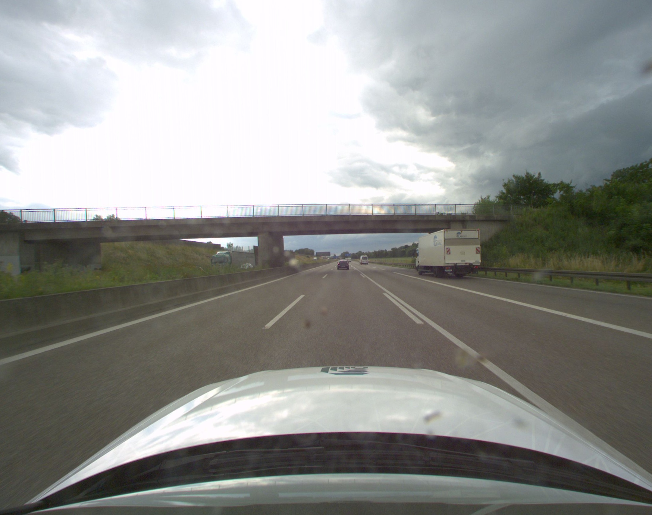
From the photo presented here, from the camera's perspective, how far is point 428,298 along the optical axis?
10185 millimetres

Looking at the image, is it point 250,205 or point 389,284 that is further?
point 250,205

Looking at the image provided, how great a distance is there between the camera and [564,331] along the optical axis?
5.37m

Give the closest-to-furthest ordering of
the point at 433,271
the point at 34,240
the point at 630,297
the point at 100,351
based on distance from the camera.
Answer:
the point at 100,351, the point at 630,297, the point at 433,271, the point at 34,240

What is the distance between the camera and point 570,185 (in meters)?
31.0

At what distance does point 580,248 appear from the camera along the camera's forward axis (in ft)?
79.5

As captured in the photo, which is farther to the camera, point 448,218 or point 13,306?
point 448,218

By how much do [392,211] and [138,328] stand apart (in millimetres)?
27889

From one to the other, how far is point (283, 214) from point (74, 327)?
24088 millimetres

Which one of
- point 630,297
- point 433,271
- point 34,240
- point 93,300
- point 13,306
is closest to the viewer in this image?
point 13,306

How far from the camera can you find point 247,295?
13.0m

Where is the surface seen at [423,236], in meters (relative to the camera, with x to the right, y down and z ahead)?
(8.41, -1.81, 24.43)

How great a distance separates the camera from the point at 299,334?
586 cm

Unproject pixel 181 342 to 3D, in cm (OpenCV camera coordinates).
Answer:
(-275, 161, 569)

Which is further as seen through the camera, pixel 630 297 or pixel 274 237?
pixel 274 237

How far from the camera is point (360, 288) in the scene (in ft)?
47.9

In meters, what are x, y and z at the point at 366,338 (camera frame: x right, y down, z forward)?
(0.78, 1.51, 5.41)

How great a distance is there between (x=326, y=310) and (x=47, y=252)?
3498cm

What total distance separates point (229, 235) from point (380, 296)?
27.3 metres

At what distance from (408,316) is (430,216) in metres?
27.0

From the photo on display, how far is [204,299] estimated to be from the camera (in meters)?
12.0

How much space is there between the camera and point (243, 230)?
100ft

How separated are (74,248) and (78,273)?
9.12 feet
